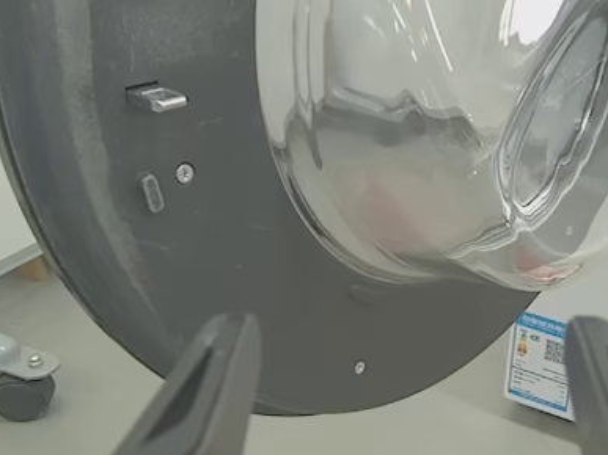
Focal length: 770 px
Along the camera's viewing axis, the spot at [322, 347] is 36.2 cm out.
The depth of the spot at [352, 101] is 28.1 cm.
The segment joining the spot at [514, 223] and the spot at [341, 280] has a length of 8.6 cm.
The camera's distance to the spot at [349, 289] comes out to 36.1 cm.
The real-world distance between the spot at [523, 61] and the spot at [443, 21] is approximately 3.7 cm.
